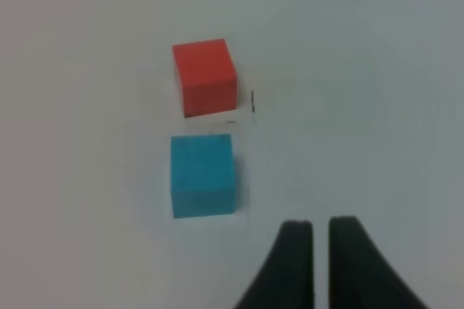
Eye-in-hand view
<question>Horizontal alignment with the blue cube near (201, 160) requires moving which way, left or right?
[A] right [B] left</question>
<answer>[B]</answer>
<question>would 500 mm of forward travel leave the gripper short of the blue cube near (201, 160)
[A] Yes [B] No</question>
<answer>[B]</answer>
